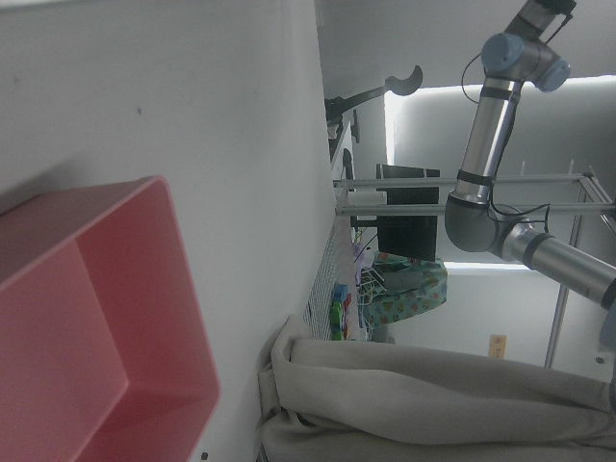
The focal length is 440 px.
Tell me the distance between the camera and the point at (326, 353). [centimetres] Around 87.4 cm.
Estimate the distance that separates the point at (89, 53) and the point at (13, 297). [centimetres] It comes to 23.0 cm.
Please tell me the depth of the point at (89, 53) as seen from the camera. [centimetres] About 41.2 cm.
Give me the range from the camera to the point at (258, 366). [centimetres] Looks like 84.2 cm.
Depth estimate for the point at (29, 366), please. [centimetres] Somewhere near 34.4 cm.
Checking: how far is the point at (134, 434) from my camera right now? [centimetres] Roughly 41.2 cm from the viewpoint.
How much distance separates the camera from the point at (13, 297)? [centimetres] I'd estimate 33.2 cm.
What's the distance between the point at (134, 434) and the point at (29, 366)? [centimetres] Close to 12.1 cm.
